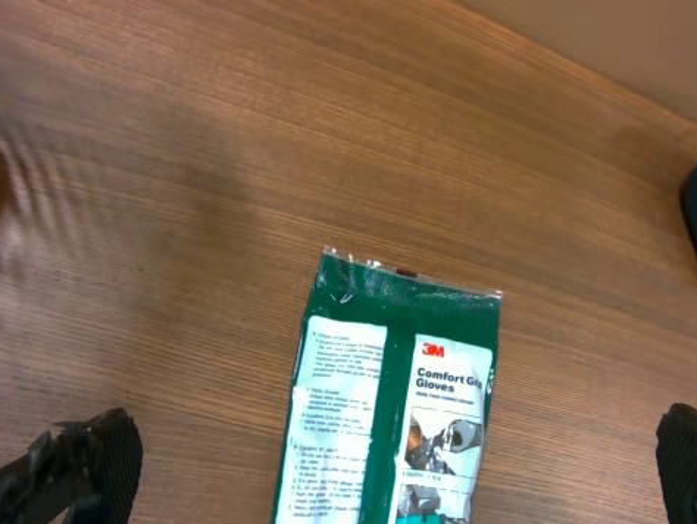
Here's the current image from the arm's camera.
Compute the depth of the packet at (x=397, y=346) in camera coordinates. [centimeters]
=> about 31.5 cm
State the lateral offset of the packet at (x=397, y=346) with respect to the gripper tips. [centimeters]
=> 0.8 cm left
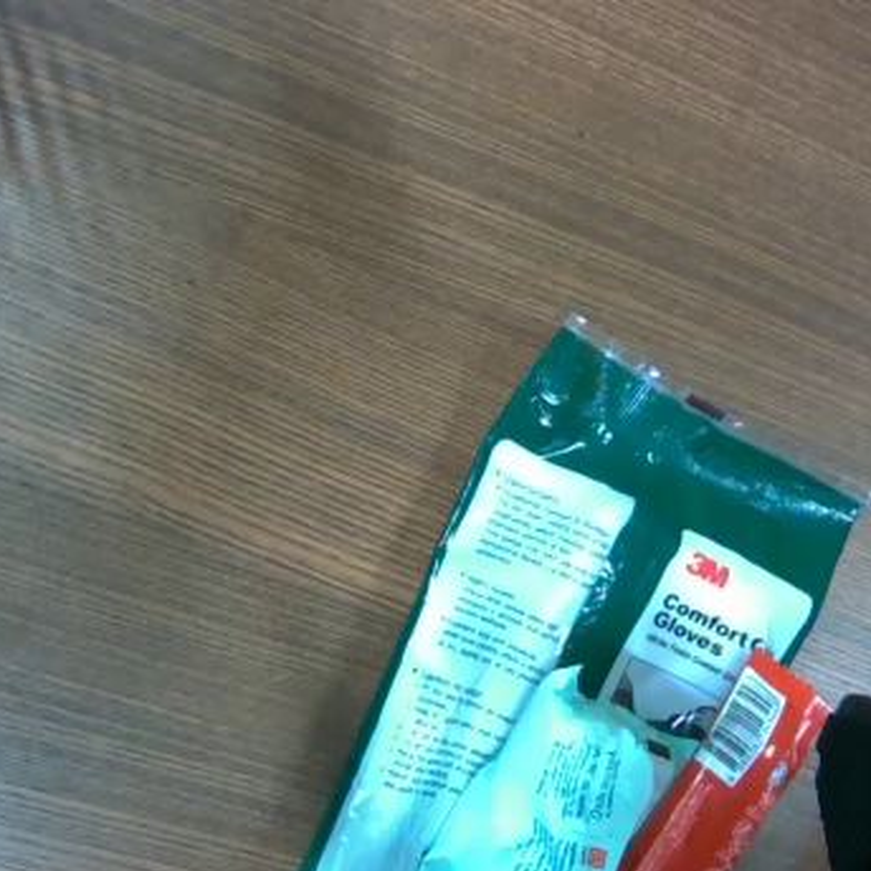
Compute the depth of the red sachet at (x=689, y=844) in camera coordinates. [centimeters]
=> about 23.7 cm
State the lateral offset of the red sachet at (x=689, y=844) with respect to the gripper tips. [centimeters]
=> 8.7 cm right
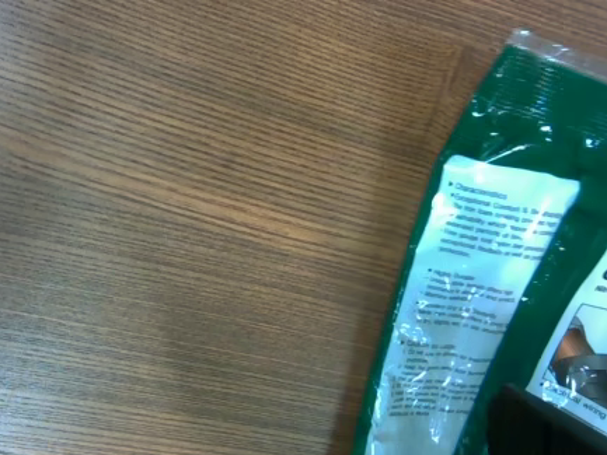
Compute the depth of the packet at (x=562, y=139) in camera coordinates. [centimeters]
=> about 18.5 cm
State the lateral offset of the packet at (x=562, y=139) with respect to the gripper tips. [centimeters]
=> 12.9 cm right
